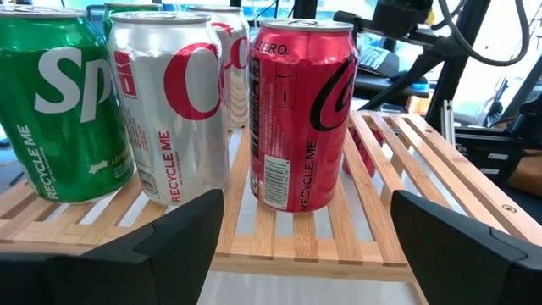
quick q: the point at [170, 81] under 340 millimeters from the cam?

Yes.

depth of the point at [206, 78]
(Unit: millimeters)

156 millimeters.

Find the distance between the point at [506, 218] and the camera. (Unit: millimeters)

206 millimeters.

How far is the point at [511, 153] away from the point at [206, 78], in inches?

32.8 inches.

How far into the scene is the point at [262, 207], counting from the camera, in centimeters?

20.1 centimeters.

